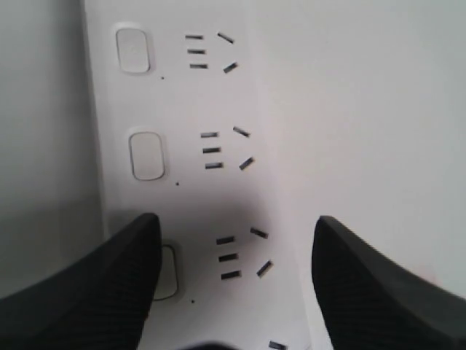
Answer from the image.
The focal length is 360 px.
Question: Looking at this frame, how far are the fingertips from the rounded-square white switch at x=132, y=40? Answer in inches. Just the number.
Answer: 3.4

